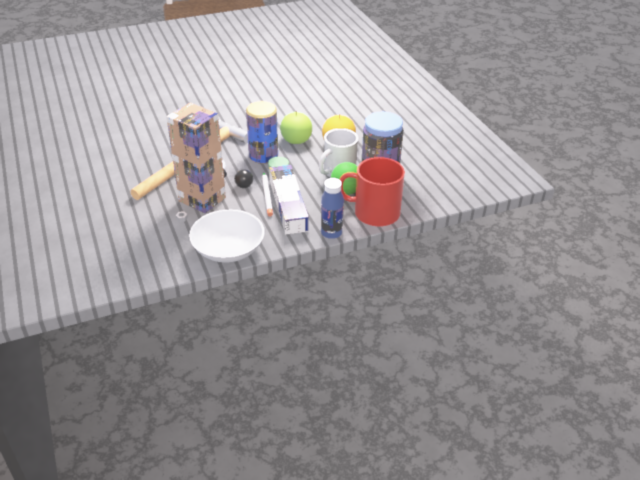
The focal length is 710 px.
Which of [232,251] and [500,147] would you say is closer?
[232,251]

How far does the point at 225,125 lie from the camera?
1.629 meters

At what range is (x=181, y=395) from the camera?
208.8 cm

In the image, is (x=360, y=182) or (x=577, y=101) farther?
(x=577, y=101)

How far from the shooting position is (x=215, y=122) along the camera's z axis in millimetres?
1339

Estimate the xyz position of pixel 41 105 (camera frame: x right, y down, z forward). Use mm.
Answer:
(-681, -329, 1738)

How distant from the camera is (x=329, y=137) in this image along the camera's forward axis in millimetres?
1517

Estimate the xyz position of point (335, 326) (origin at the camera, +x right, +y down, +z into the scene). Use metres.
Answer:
(0.050, 0.280, 2.303)

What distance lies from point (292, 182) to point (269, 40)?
74.4 cm

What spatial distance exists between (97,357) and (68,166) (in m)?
0.845

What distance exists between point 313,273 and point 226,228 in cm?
113.9

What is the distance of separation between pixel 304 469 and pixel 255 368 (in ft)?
1.234

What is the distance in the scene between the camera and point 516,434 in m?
2.000

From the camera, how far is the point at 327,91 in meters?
1.808

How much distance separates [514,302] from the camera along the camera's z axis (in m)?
2.395

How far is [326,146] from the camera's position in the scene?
4.879ft

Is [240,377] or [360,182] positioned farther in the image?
[240,377]
